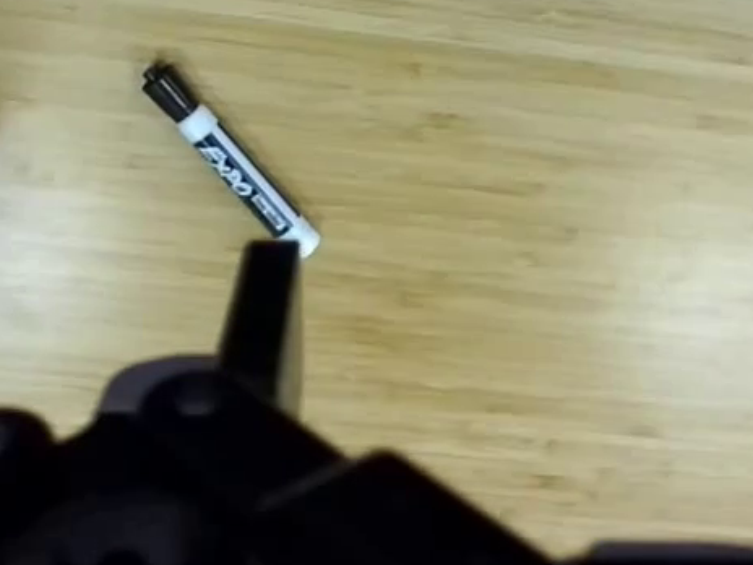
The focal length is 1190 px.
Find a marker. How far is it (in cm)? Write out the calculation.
Position in the image: (167, 91)
Opposite edges: (150, 69), (312, 253)
Apparent span = √((312 − 150)² + (253 − 69)²) = 245 px
Physical span ≈ 12.3 cm
Distance from the camera = focal length × physical span ÷ apparent span = 1190 × 12.3 ÷ 245 = 59.7 cm
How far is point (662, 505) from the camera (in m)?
0.694
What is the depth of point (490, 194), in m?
0.616
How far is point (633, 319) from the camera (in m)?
0.649
